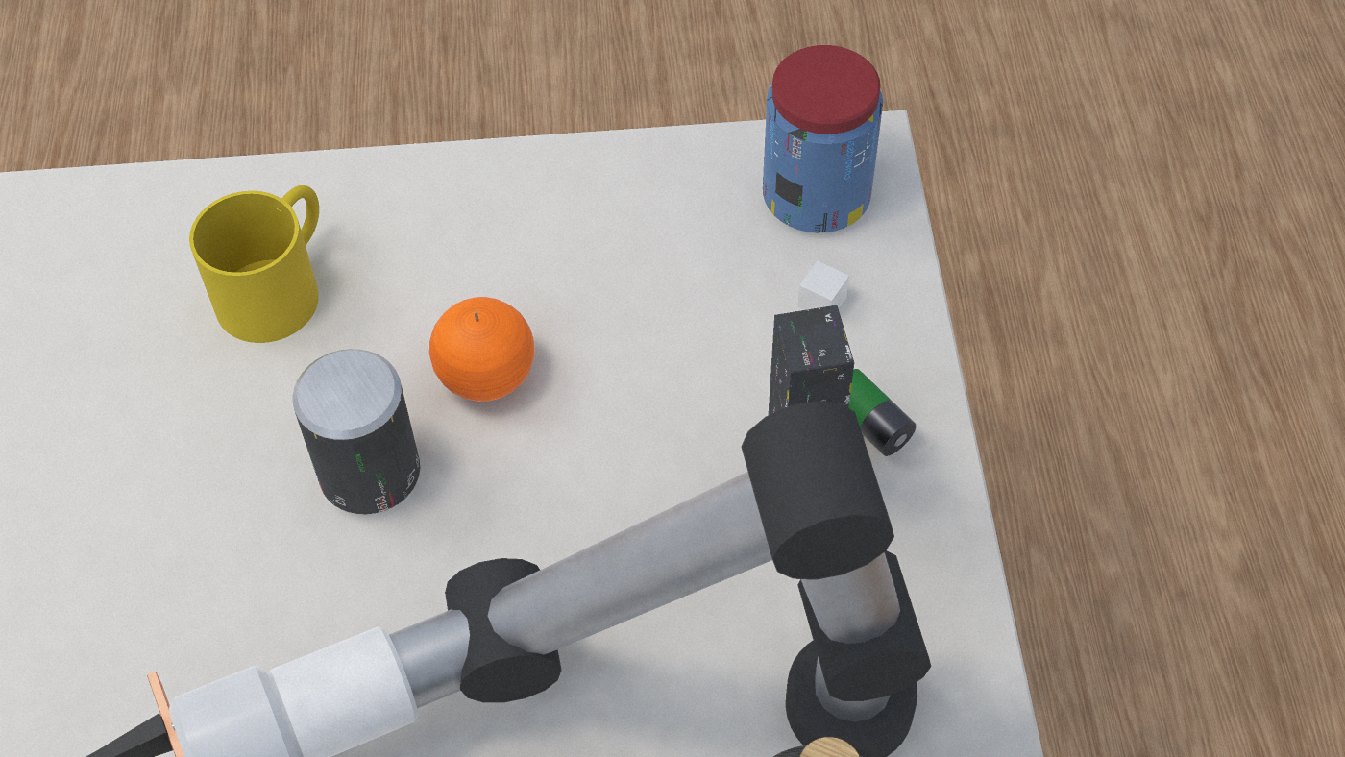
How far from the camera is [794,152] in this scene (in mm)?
1349

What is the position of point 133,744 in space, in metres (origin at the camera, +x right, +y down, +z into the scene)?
(-0.329, 0.224, 1.086)

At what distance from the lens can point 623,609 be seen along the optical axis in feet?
3.42

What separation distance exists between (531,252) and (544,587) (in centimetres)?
40.6

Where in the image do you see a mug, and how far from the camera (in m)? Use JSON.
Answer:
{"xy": [254, 245], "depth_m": 1.393}

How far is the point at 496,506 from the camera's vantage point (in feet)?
4.22

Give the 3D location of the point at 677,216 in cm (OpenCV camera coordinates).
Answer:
(0.4, -13.1, 143.6)

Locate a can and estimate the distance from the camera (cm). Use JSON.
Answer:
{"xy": [357, 430], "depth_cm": 119.4}

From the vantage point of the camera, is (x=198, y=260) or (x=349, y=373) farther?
(x=198, y=260)

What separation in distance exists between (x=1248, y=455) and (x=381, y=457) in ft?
4.34

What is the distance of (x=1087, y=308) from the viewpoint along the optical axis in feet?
7.60

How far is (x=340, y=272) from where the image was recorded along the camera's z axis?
4.618 ft

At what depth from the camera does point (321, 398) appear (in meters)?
1.21

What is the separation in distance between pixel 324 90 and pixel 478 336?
136.5 centimetres

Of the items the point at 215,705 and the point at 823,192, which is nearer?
the point at 215,705

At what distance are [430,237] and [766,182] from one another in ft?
0.89

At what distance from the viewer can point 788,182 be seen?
1.38 metres

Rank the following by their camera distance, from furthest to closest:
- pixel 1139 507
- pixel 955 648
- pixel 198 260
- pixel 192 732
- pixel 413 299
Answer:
pixel 1139 507
pixel 413 299
pixel 198 260
pixel 955 648
pixel 192 732

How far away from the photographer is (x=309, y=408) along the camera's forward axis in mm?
1203
